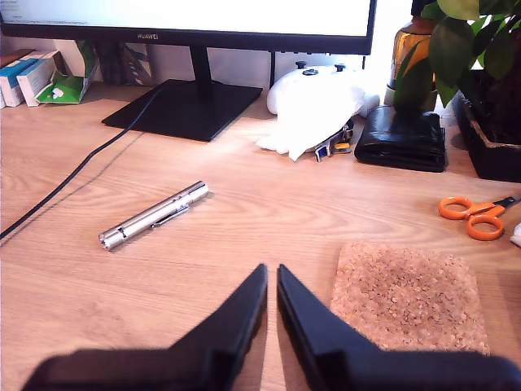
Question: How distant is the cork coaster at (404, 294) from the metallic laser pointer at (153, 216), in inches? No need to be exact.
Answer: about 9 in

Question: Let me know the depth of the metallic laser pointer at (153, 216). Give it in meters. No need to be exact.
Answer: about 0.34 m

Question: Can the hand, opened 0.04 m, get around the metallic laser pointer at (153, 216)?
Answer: yes

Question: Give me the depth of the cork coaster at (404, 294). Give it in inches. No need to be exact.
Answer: about 10 in

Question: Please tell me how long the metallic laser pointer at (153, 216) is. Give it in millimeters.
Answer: about 112 mm

